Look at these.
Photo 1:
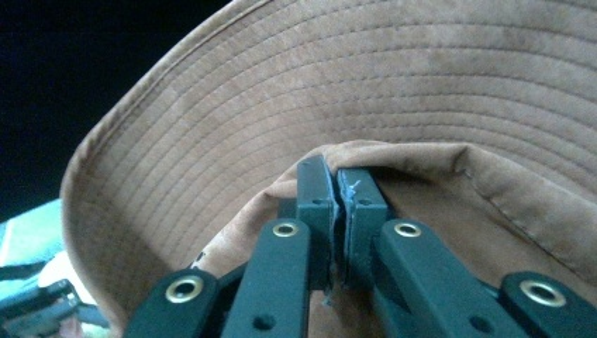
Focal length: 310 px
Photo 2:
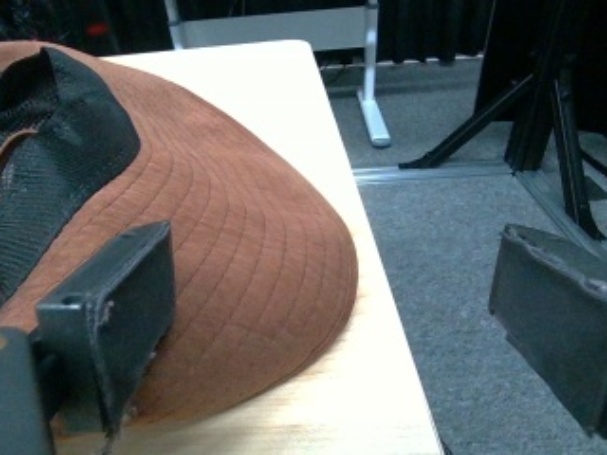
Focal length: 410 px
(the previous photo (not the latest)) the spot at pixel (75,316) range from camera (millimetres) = 272
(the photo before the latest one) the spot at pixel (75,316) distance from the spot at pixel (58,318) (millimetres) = 12
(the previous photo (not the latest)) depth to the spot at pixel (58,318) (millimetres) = 264
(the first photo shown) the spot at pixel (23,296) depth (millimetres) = 264
